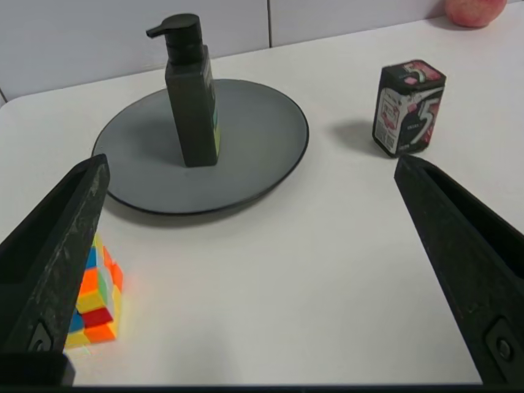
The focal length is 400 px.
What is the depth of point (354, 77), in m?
0.497
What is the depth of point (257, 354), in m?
0.263
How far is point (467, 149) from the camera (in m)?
0.375
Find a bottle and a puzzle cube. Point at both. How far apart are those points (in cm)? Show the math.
Bottle: at (188, 70), depth ~ 32.9 cm
Puzzle cube: at (98, 303), depth ~ 25.8 cm
Offset across the image ~ 17.8 cm
Depth offset = 32.9 - 25.8 = 7.1 cm
Total distance = sqrt(offset across the image**2 + depth offset**2) = sqrt(17.8**2 + 7.1**2) = 19.2 cm
